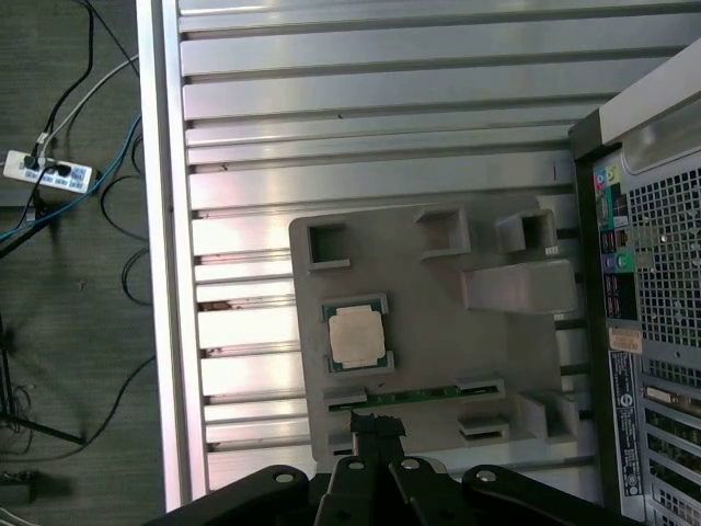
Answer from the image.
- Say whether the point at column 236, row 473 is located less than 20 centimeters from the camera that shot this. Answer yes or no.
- No
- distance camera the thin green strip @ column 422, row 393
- Close to 36.1 centimeters.
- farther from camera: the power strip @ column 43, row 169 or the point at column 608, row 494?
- The power strip @ column 43, row 169.
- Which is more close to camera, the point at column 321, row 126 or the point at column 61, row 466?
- The point at column 321, row 126.
